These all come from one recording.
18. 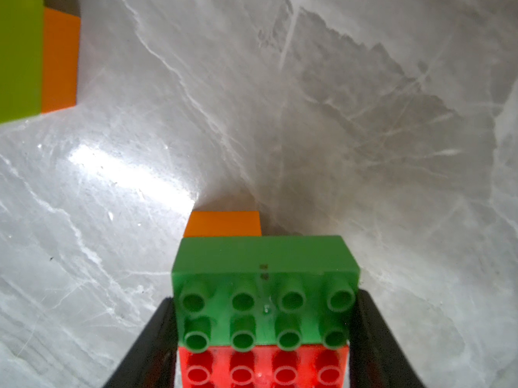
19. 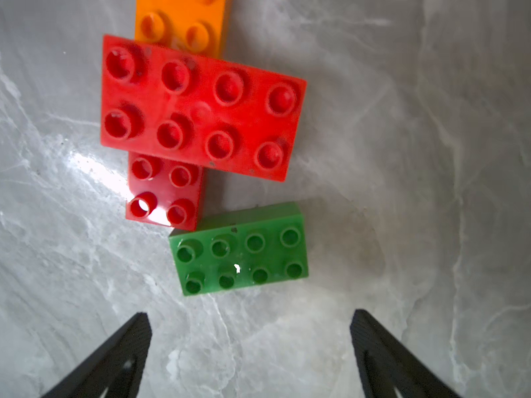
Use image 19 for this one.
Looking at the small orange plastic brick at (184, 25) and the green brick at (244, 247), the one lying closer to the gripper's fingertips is the green brick.
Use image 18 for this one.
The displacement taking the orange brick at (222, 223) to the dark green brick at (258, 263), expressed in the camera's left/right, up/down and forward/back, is 1 inch to the right, 0 inches down and 1 inch back.
